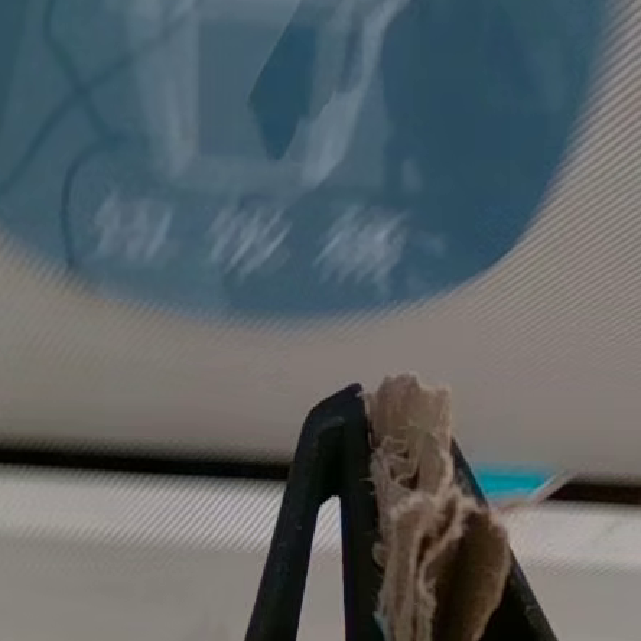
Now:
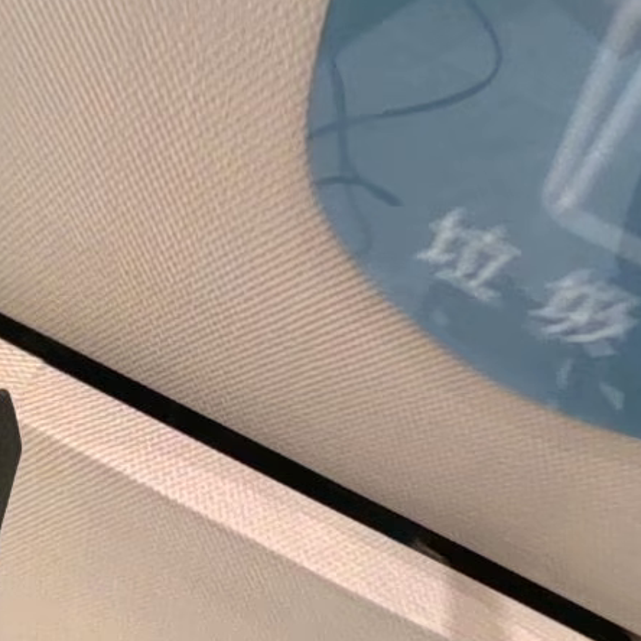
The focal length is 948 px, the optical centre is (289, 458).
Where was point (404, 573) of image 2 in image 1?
[238, 501]
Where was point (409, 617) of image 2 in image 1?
[253, 538]
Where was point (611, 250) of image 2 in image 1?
[245, 181]
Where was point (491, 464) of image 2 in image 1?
[254, 385]
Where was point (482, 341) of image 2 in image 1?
[192, 291]
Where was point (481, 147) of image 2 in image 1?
[104, 143]
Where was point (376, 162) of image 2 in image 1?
[30, 186]
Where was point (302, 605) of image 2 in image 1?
[165, 568]
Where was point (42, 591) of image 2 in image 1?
out of view
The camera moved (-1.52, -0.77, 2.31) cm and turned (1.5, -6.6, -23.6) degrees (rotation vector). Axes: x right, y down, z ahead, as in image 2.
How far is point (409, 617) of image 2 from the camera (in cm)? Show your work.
In image 1: (253, 538)
Lens distortion: small
Corrected for the turn = (253, 538) rotated by (-1.5, 6.6, 23.6) degrees = (325, 563)
Parallax in x = 325 − 409 = -84 px
Pixels from centre = 325 − 289 = 36 px
Depth = (focal length × move right − pixels from centre × move ahead) ÷ parallax = (948 × (-1.52) − 36 × 2.31) ÷ (-84) = (-1440.96 − 83.16) ÷ (-84) = -1524.12 ÷ (-84) = 18.1 cm
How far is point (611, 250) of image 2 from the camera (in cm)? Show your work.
In image 1: (245, 181)
Lens distortion: small
Corrected for the turn = (245, 181) rotated by (-1.5, 6.6, 23.6) degrees = (461, 233)
Parallax in x = 461 − 611 = -150 px
Pixels from centre = 461 − 289 = 172 px
Depth = (focal length × move right − pixels from centre × move ahead) ÷ parallax = (948 × (-1.52) − 172 × 2.31) ÷ (-150) = (-1440.96 − 397.32) ÷ (-150) = -1838.28 ÷ (-150) = 12.3 cm
